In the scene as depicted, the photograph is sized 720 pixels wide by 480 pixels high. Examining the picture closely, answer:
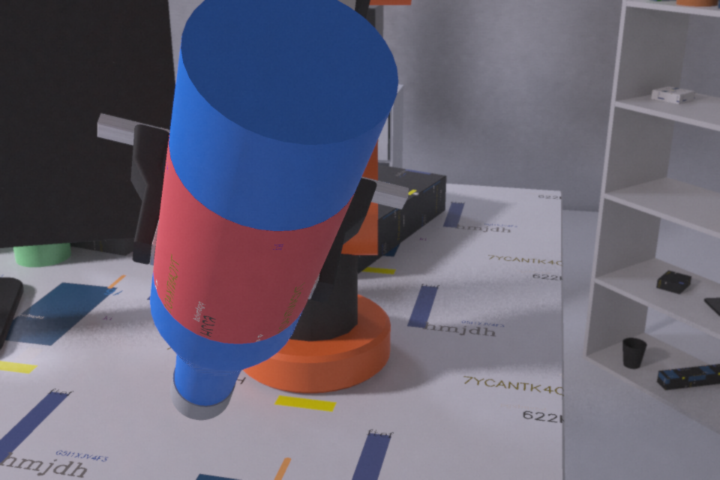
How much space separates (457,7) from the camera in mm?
3608

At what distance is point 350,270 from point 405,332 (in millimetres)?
120

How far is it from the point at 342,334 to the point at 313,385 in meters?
0.052

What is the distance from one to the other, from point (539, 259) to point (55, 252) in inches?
21.36

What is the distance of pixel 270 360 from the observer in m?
0.673

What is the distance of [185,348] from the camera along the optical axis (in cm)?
31.2

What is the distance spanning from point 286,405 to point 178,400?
0.277m

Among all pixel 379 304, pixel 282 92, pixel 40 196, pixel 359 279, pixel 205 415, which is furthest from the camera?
pixel 359 279

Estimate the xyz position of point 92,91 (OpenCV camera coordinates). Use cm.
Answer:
(-23.8, -13.2, 73.7)

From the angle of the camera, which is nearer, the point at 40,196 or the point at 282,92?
the point at 282,92

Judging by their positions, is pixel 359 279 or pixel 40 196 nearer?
pixel 40 196

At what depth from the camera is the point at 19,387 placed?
27.15 inches

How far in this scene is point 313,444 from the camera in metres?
0.616

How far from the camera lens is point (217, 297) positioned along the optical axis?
27.5 centimetres

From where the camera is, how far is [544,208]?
1090 millimetres

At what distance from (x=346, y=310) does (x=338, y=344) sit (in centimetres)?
2.9

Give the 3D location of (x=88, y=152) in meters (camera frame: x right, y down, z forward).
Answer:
(-0.248, -0.080, 0.756)

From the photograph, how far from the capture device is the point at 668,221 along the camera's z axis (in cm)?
370.1

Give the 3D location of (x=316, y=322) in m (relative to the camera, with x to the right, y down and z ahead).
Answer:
(-0.036, 0.068, 0.683)

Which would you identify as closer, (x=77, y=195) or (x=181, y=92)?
(x=181, y=92)

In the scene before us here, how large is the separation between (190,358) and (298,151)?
0.134 meters

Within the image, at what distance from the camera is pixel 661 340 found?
269.2cm

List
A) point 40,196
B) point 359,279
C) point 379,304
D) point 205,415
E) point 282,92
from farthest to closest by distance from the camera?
point 359,279
point 379,304
point 40,196
point 205,415
point 282,92
